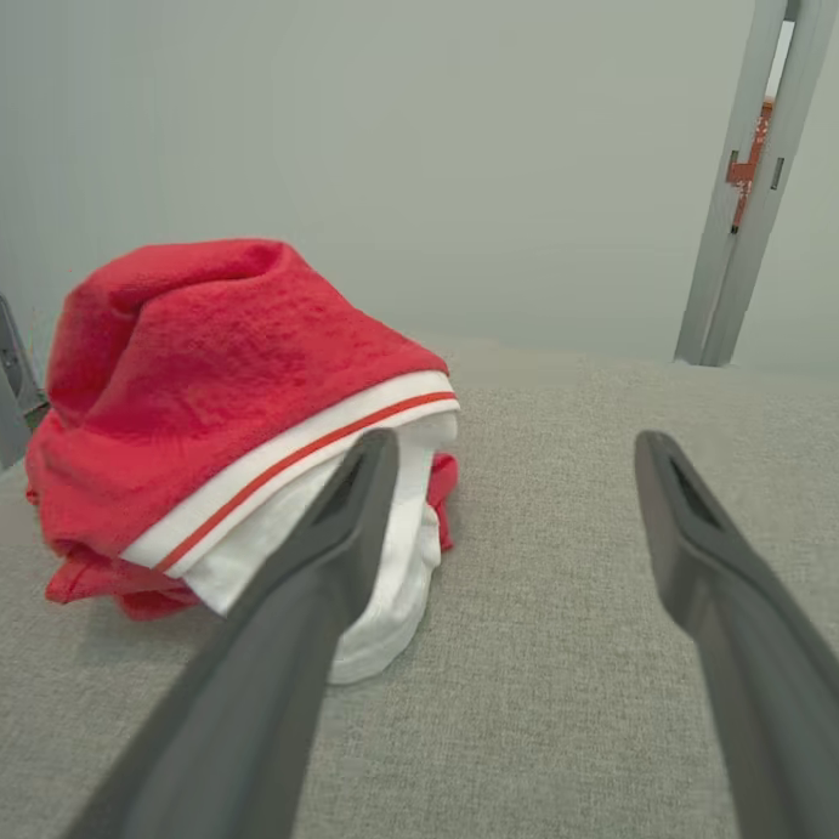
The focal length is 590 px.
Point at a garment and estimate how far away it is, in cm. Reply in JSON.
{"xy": [209, 402], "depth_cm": 20.4}
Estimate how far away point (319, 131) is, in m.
0.69
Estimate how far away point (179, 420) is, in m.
0.20
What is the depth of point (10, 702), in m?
0.20
